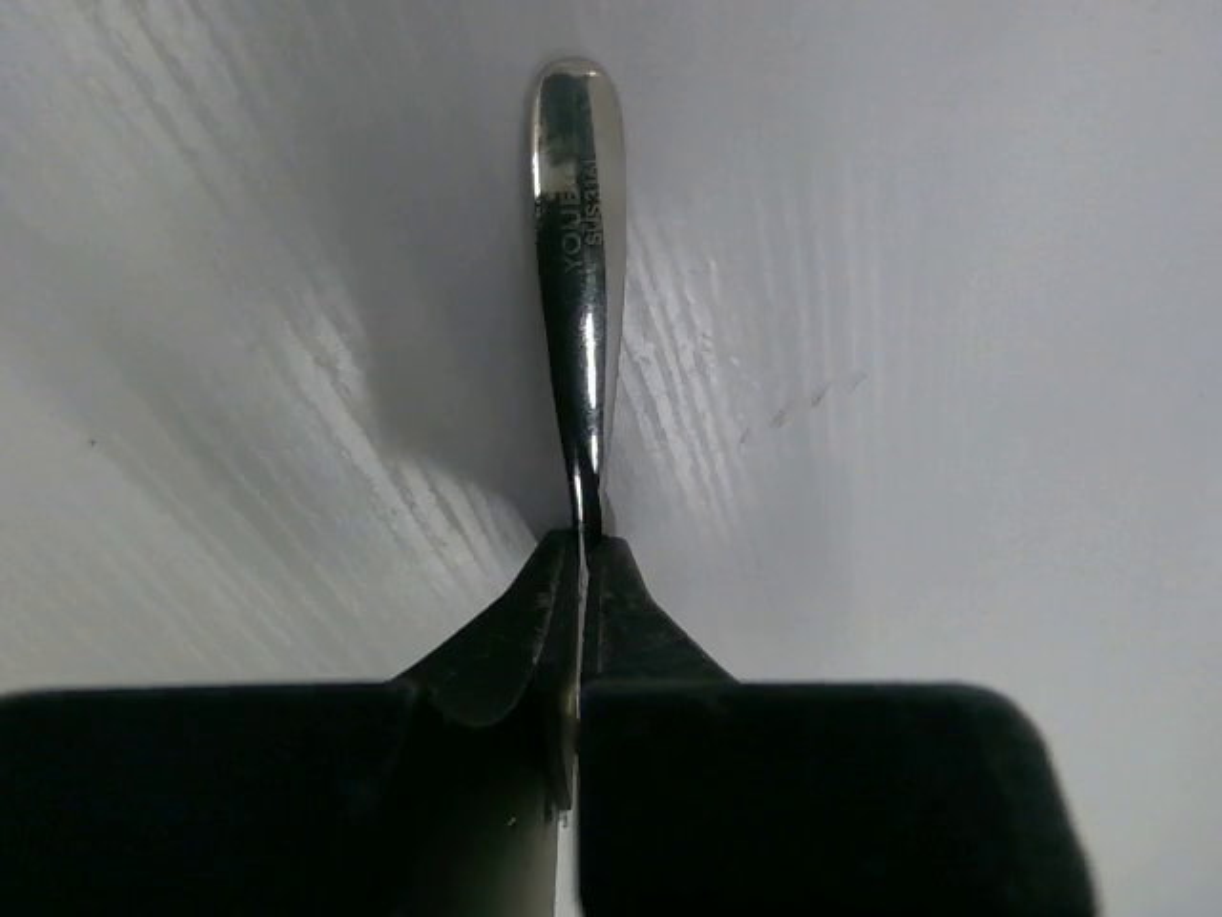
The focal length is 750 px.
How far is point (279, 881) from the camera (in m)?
0.029
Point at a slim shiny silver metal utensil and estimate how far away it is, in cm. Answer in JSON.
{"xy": [579, 176], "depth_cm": 10.4}
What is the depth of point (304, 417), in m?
0.120
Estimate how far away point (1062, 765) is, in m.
0.243
